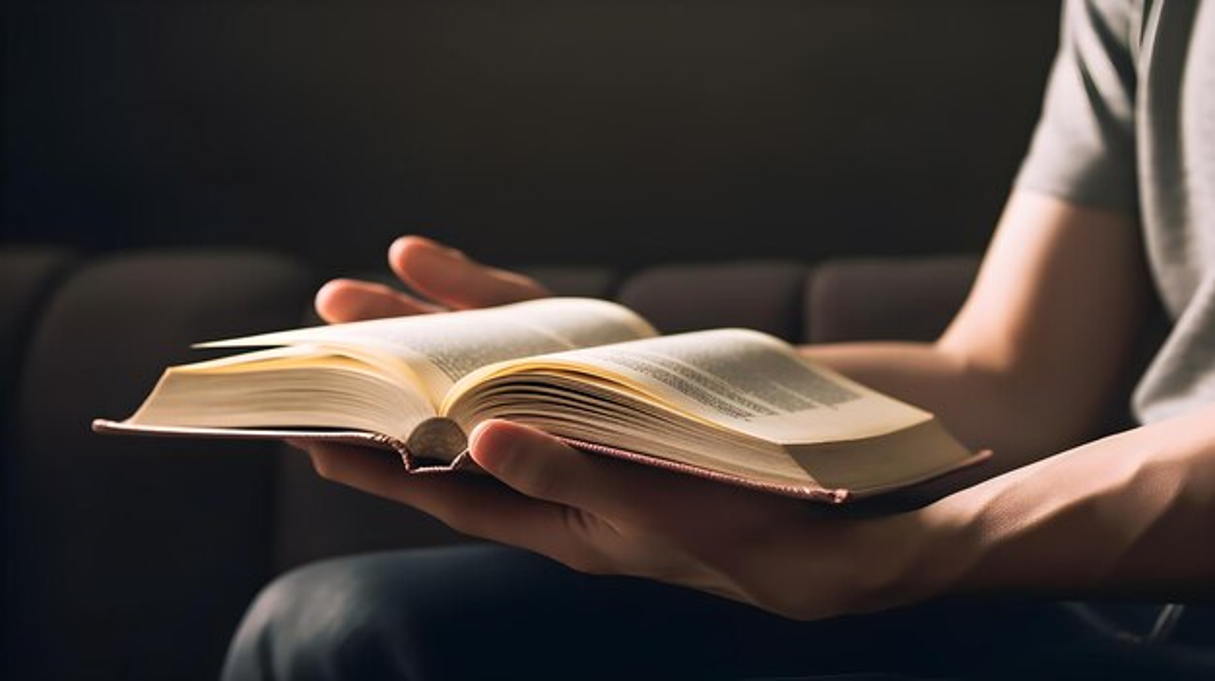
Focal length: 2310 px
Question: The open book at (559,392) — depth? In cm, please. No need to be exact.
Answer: 65 cm.

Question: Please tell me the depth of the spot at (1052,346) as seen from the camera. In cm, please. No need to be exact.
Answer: 94 cm.

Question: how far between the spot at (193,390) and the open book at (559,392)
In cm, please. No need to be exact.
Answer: 13 cm.

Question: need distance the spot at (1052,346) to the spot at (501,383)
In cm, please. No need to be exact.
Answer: 34 cm.

